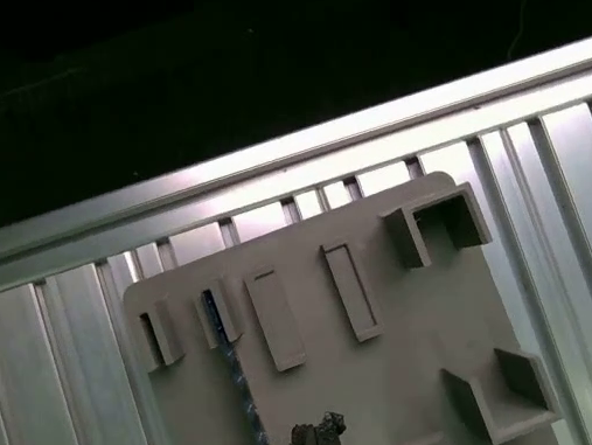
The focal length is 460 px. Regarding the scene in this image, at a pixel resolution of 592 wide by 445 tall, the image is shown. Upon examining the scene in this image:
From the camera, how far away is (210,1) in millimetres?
1092

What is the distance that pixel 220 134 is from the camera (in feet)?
3.48

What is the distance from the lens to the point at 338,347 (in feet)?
0.87

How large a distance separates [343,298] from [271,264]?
45 millimetres

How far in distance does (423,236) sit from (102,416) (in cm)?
21.6

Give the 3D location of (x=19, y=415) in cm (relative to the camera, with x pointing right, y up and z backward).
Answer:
(-16.4, -11.4, -26.0)

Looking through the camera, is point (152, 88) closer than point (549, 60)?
No

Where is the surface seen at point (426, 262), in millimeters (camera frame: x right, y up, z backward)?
(65, -20, -234)

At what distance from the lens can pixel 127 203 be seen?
0.899ft

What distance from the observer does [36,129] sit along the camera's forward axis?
41.14 inches

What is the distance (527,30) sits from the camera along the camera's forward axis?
1.10m

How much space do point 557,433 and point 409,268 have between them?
13.3 cm

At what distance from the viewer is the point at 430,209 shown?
270 millimetres

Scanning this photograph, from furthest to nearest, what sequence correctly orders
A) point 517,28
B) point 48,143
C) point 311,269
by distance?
point 517,28 > point 48,143 > point 311,269

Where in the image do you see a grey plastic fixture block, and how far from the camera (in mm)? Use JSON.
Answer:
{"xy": [406, 342], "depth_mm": 266}

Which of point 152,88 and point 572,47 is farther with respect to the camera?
point 152,88

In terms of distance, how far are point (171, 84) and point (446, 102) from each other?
2.967 ft

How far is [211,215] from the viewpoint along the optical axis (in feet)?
0.91
